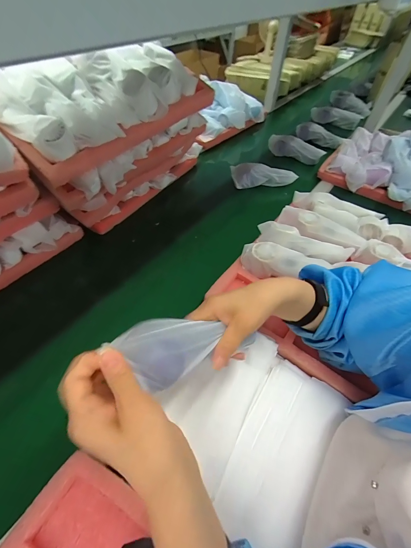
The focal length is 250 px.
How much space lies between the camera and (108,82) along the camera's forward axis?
1.610ft

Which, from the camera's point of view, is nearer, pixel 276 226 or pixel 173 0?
pixel 173 0

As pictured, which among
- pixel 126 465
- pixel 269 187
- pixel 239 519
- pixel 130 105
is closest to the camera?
pixel 126 465

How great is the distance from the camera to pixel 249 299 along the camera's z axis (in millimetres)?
280

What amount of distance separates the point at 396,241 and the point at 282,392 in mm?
424

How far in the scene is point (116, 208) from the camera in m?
0.621

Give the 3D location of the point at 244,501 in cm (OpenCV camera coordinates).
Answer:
(4.3, 25.4, 28.2)

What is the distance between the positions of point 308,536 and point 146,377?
0.711ft

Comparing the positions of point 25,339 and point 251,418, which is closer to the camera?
point 251,418

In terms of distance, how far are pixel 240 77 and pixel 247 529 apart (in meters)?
1.493

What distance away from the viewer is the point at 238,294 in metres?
0.282

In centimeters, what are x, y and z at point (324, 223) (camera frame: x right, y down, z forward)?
(27.0, -11.4, 57.2)

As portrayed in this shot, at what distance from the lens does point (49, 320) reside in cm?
68.0

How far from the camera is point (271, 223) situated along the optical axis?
0.536 meters

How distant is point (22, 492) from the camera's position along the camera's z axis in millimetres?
499

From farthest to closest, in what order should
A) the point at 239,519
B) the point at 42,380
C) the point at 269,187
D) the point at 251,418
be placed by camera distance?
the point at 269,187 → the point at 42,380 → the point at 251,418 → the point at 239,519

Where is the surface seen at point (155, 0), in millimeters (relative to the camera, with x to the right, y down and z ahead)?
(-58, -318, 294)

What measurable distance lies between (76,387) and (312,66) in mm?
1991

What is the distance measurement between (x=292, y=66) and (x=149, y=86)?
46.80 inches

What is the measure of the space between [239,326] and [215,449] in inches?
6.60

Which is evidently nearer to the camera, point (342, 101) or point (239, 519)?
point (239, 519)

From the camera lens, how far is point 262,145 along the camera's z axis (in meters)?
1.129

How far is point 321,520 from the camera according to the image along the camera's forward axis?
0.245 meters
